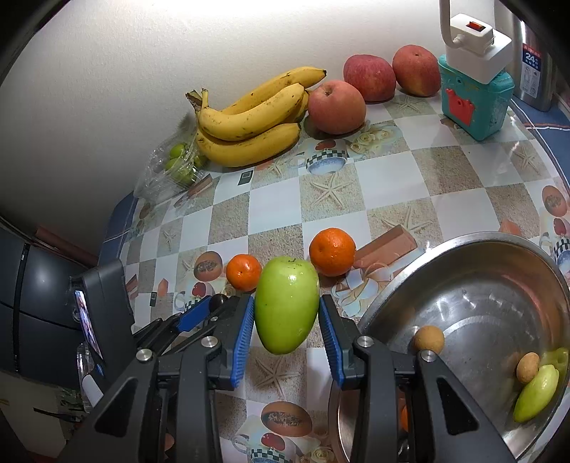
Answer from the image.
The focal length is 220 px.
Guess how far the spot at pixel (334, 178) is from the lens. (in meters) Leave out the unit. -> 0.227
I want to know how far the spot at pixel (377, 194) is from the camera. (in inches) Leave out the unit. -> 7.8
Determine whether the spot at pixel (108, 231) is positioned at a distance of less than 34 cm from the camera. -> No
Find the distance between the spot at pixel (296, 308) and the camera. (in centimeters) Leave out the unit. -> 10.6
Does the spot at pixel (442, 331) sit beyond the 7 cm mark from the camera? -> Yes
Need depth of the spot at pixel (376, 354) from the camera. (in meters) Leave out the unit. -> 0.068
